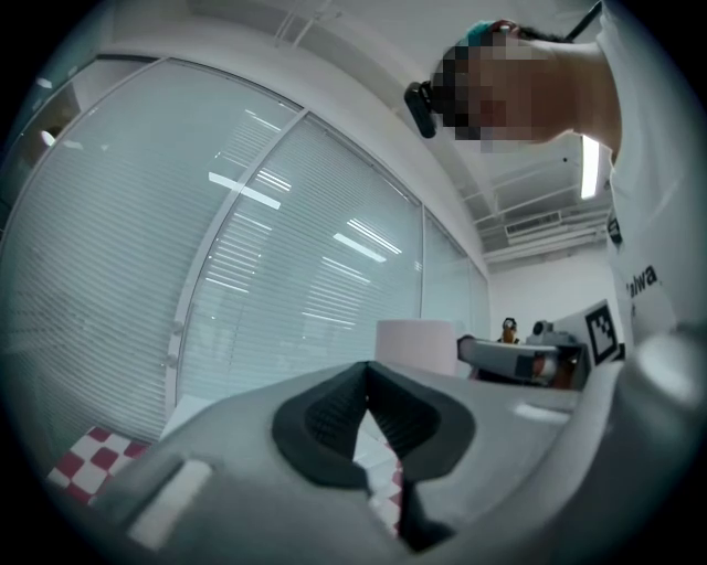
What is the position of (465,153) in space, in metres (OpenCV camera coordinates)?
(1.444, -1.690, 1.633)

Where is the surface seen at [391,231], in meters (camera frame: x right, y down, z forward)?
(0.232, -0.330, 1.044)

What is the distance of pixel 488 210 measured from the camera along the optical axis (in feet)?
7.773

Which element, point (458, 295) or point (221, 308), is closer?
point (221, 308)

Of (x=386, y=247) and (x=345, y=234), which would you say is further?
(x=386, y=247)

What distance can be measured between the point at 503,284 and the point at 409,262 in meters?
2.781

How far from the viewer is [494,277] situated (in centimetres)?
267.9

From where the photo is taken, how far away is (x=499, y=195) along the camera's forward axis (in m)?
2.026

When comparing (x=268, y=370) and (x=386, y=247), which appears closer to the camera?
(x=268, y=370)

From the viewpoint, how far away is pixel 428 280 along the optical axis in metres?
1.226

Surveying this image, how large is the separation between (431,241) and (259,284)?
53.89 inches

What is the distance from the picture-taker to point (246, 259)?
1.676ft

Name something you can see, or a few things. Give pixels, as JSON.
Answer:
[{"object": "cup", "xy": [418, 342]}]

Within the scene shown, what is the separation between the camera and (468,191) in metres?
2.259

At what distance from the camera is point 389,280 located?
0.947 m

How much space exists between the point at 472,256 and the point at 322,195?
228.2 cm

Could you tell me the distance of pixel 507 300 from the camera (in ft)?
7.799

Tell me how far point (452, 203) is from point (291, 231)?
222.8cm
